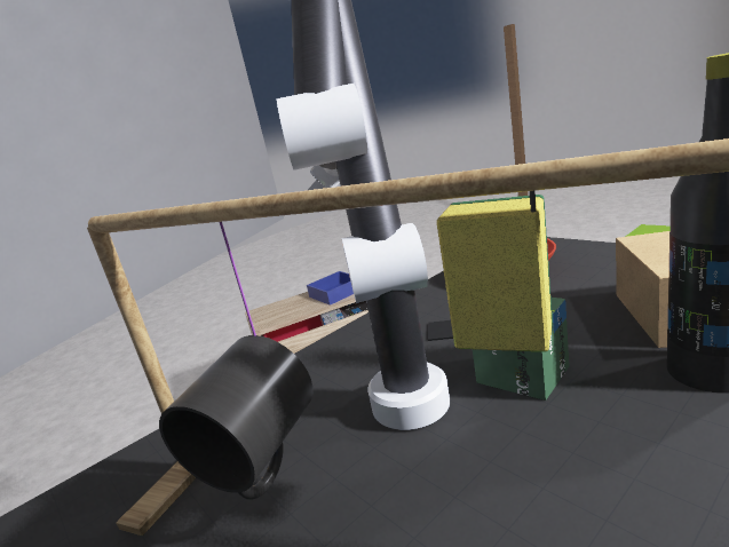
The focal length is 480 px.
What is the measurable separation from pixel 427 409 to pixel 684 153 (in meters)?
0.335

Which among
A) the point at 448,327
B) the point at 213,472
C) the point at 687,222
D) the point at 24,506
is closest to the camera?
the point at 213,472

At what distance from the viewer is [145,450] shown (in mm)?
550

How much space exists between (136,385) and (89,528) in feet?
7.710

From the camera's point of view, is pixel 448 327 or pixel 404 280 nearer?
pixel 404 280

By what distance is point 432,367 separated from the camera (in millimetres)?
531

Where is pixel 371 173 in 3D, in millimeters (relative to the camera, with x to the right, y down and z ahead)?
(6, -94, 450)

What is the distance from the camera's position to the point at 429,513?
39.4cm

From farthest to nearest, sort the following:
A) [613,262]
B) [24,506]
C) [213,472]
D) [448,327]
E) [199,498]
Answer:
1. [613,262]
2. [448,327]
3. [24,506]
4. [199,498]
5. [213,472]

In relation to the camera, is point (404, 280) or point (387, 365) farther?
point (387, 365)

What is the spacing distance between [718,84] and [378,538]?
0.457 metres

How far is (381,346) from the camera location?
0.484 meters

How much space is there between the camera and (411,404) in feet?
1.577

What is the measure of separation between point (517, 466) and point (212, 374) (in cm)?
27.3

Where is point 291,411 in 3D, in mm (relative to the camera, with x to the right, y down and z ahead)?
(-55, 104, 363)

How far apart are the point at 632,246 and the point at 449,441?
35.3 cm

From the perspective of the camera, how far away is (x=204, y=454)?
1.226 feet

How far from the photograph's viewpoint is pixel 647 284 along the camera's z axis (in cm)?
55.3

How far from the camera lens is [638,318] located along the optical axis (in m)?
0.599

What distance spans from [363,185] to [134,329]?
0.896ft

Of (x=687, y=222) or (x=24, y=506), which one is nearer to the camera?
(x=687, y=222)

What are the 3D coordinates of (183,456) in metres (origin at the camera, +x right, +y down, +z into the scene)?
(-0.137, 0.138, 0.364)

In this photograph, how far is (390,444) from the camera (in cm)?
48.0
